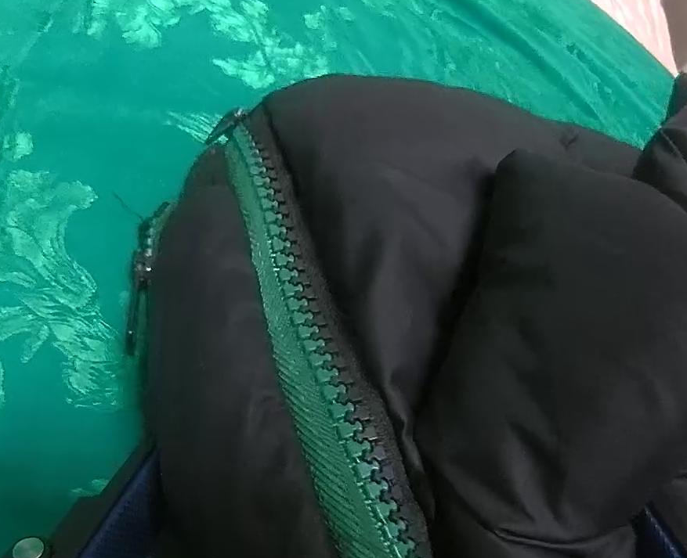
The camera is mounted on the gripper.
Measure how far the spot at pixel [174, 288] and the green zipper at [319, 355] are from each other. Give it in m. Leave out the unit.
0.042
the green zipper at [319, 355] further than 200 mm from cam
no
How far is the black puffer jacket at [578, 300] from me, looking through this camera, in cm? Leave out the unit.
7.7
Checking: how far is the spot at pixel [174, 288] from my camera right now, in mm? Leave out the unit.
109
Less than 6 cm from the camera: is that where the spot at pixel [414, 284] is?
no
